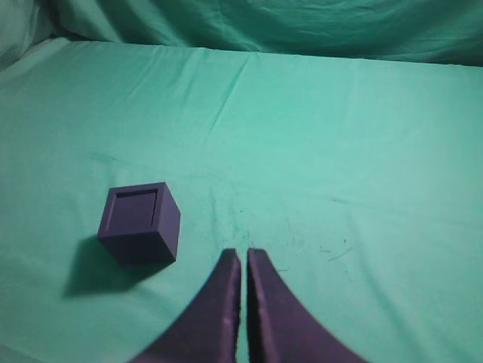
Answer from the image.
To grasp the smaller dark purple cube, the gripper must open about one hundred ten millimetres.
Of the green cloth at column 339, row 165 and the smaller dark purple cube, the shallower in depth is the smaller dark purple cube.
